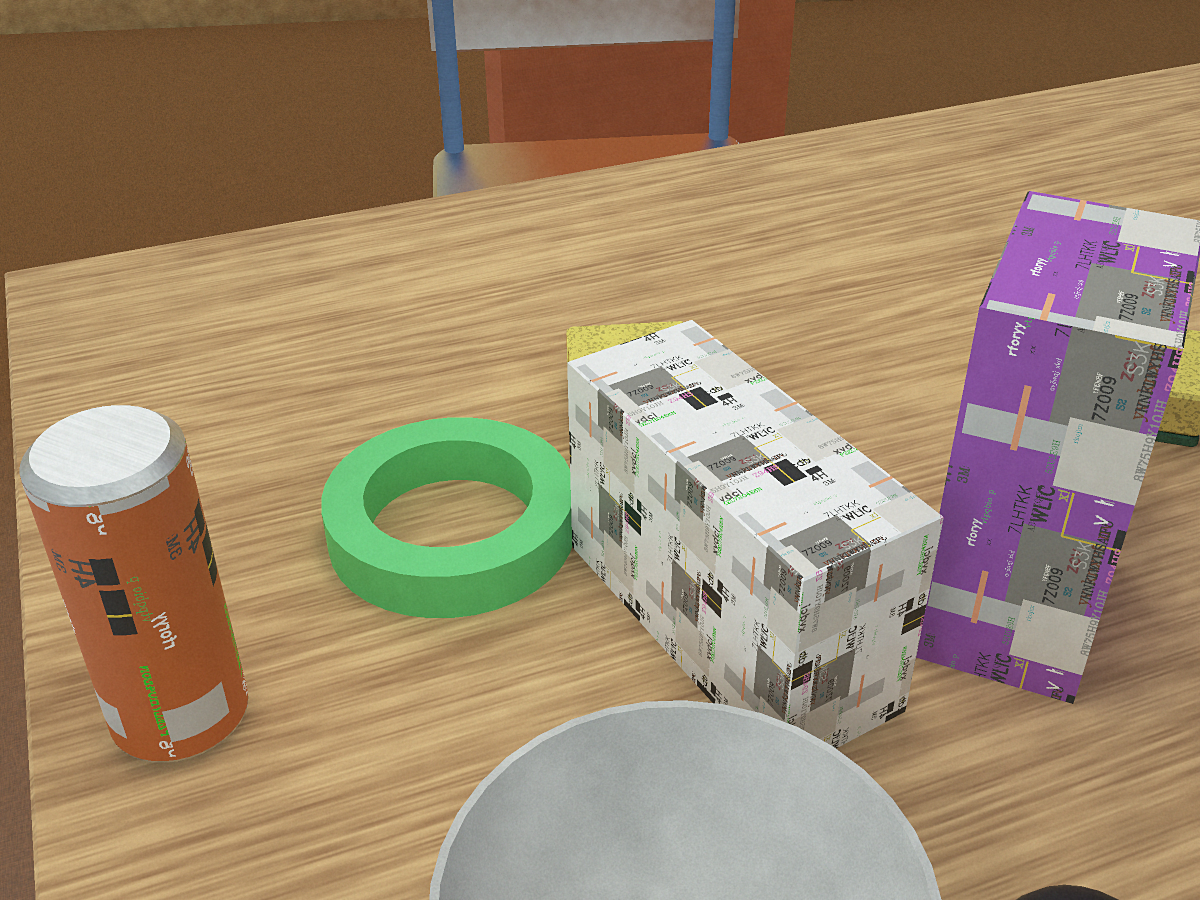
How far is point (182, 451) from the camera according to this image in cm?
43.9

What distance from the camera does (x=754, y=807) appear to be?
0.458 meters

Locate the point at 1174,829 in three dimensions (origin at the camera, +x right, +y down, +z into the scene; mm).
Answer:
(206, 136, 471)

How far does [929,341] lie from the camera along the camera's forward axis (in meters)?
0.730

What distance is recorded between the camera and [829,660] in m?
0.464

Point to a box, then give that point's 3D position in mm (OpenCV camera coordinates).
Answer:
(748, 534), at (51, 29, 451)

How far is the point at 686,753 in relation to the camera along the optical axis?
18.26 inches

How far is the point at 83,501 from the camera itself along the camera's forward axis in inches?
16.44

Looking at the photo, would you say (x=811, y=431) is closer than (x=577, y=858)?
No

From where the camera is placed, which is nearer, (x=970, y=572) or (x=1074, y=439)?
(x=1074, y=439)

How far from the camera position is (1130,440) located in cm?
44.3

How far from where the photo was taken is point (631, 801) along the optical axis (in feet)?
1.516

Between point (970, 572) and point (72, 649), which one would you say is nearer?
point (970, 572)

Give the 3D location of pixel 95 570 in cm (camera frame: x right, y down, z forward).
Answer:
(-16.7, 4.0, 43.5)

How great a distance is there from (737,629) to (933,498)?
0.181m

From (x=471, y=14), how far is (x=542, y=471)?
4.283 feet

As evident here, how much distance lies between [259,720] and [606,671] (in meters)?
0.138

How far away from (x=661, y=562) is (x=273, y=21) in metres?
3.452
